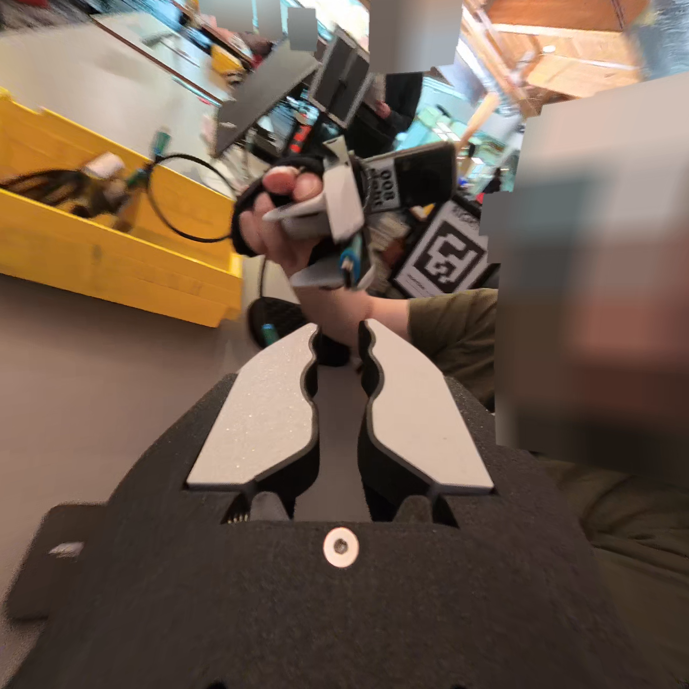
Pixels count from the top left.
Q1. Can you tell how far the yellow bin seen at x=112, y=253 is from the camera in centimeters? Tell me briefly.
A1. The depth is 29.5 centimeters.

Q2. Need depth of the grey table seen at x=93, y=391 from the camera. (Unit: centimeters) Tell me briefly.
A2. 27.0 centimeters from the camera.

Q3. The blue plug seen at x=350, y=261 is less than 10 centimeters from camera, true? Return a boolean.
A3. false

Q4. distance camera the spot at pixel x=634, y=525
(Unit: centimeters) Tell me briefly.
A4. Depth: 29.2 centimeters.

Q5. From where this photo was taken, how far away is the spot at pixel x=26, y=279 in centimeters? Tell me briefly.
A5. It's about 30.4 centimeters away.

